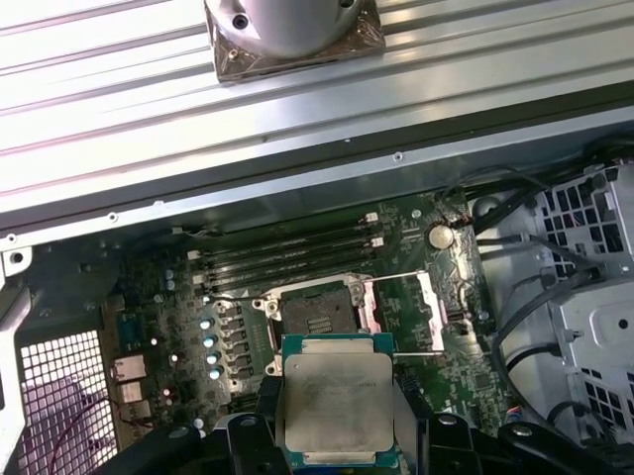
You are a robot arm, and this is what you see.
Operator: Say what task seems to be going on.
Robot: installing a CPU on a motherboard
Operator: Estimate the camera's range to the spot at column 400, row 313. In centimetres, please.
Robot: 32.5
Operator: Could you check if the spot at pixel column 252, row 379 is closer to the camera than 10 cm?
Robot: nope
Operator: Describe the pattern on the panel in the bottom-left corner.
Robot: a grid of small holes
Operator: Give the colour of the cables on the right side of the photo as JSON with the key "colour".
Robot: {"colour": "black"}
